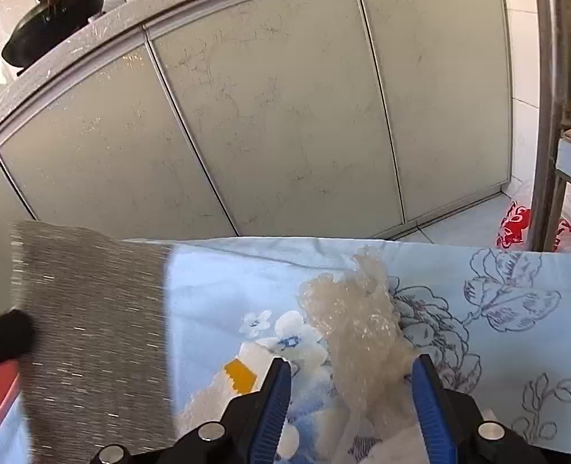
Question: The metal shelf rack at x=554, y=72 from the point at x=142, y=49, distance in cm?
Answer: about 61.1 centimeters

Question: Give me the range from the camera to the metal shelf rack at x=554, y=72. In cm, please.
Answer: about 22.2 centimeters

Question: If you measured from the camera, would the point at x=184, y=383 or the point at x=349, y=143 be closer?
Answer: the point at x=184, y=383

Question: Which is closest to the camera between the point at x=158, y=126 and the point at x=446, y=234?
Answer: the point at x=158, y=126

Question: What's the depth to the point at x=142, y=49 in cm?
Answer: about 53.3 centimeters

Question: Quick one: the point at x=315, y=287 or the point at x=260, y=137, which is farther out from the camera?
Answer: the point at x=260, y=137

